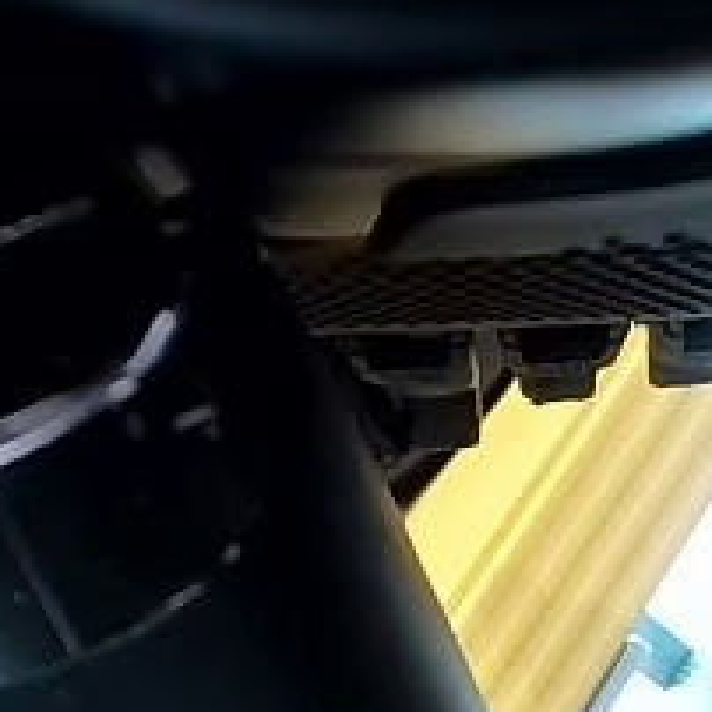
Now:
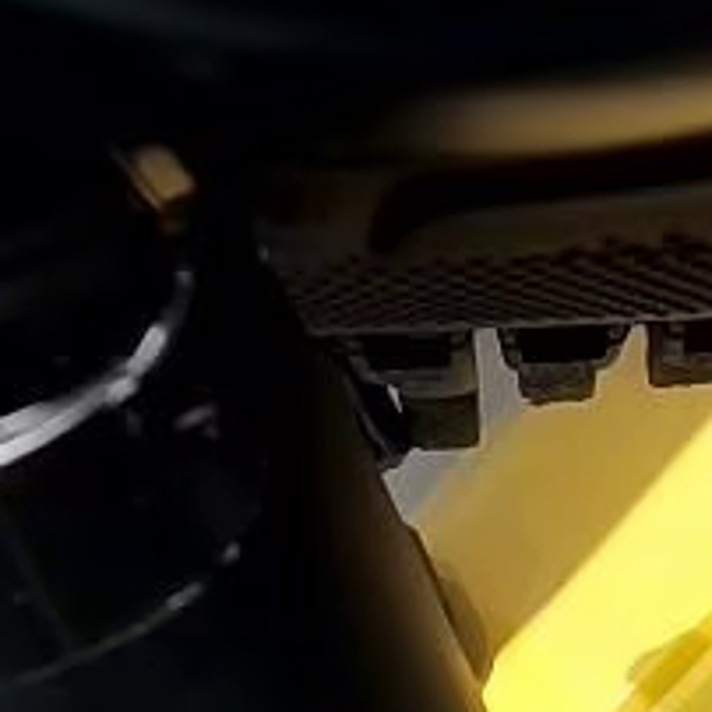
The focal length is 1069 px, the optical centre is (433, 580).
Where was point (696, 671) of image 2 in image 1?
out of view
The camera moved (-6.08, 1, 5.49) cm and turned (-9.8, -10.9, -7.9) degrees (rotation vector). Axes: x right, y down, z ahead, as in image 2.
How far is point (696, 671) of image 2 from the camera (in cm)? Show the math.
Same point in image 1: out of view, so can't triangulate
Estimated depth ≈ 23.7 cm
